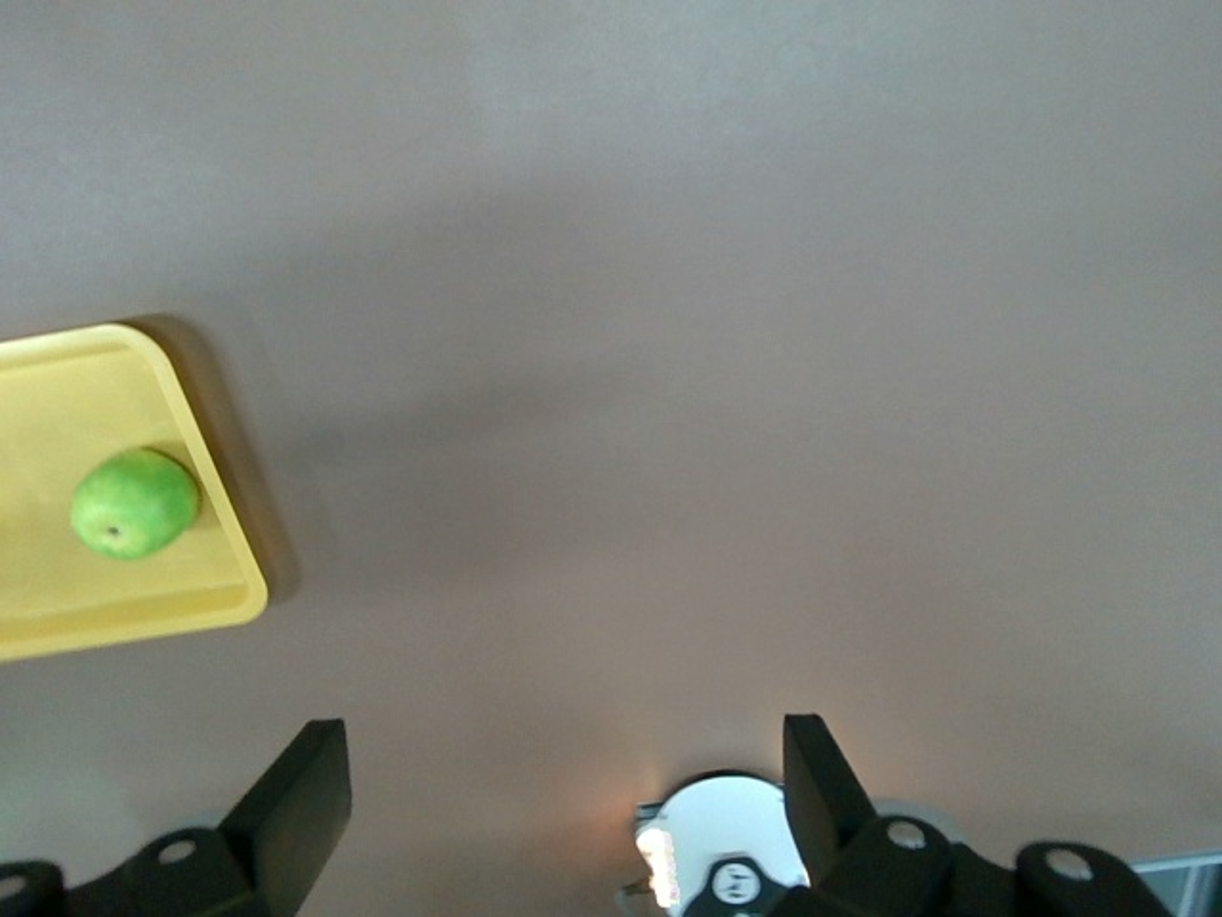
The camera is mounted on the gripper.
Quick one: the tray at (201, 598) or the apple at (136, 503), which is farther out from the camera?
The tray
